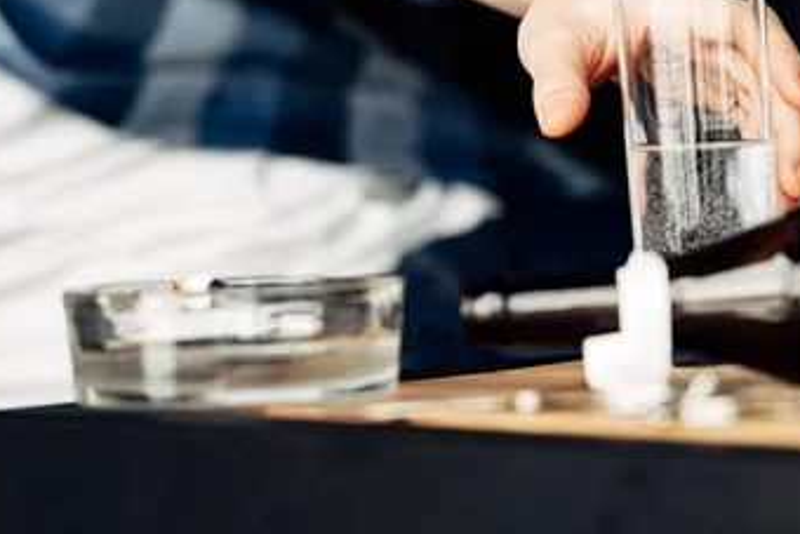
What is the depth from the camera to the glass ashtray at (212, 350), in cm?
153.8
